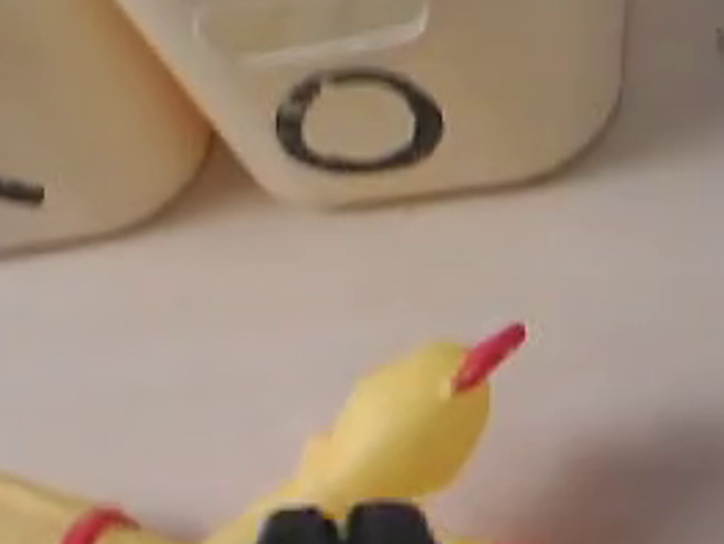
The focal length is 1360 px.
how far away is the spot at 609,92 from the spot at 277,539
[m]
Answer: 0.421 m.
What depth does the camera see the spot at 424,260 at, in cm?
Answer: 51.0 cm.
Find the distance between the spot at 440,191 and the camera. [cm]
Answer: 52.3 cm.
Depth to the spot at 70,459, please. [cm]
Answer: 51.5 cm.
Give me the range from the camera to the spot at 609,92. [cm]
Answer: 50.6 cm.
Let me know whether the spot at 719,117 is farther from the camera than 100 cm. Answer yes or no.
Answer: No.
